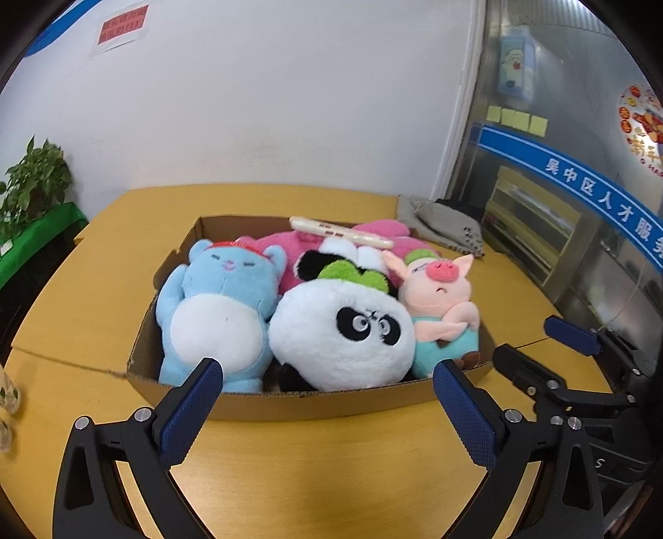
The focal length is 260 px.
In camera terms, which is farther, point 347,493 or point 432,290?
point 432,290

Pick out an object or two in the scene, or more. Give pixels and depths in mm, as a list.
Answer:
- blue bear (223, 307): 248 mm

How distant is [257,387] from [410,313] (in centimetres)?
20.3

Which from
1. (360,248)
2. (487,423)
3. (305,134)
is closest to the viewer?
(487,423)

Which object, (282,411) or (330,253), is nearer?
(282,411)

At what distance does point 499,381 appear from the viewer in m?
0.346

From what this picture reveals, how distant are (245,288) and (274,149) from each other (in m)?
0.761

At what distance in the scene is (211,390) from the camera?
0.099 metres

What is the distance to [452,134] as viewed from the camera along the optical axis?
86.8 cm

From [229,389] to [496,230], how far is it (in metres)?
1.059

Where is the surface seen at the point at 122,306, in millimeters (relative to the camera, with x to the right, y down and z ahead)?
(-364, 37, 340)

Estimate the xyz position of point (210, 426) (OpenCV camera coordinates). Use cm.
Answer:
(-13.6, 16.2, 23.8)

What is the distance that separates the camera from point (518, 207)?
73.7cm

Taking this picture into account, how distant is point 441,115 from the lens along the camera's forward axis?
0.814 m

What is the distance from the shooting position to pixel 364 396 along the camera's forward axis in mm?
237

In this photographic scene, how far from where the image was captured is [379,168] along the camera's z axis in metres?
0.946

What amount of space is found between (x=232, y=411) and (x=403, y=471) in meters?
0.206

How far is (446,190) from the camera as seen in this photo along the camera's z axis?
1037 mm
